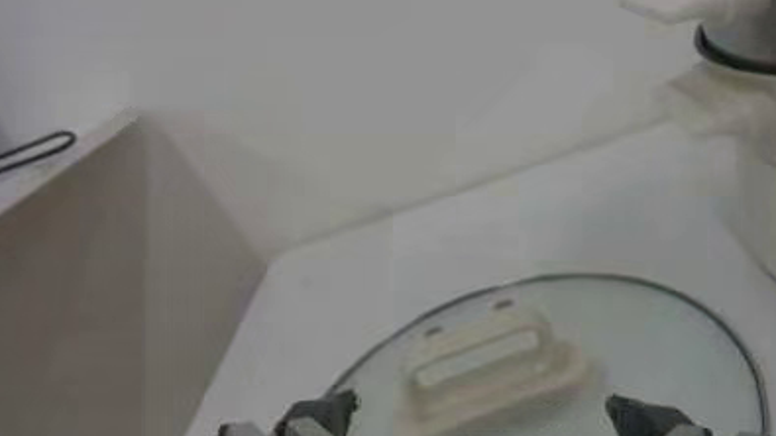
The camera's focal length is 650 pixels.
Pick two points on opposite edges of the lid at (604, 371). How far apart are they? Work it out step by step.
Real span ~ 26.4 cm
Edge pixels: (350, 371), (755, 371)
Span in the image = 755 - 350 = 405 px
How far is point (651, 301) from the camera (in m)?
0.418
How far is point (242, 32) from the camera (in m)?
0.619
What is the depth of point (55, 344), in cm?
77.5
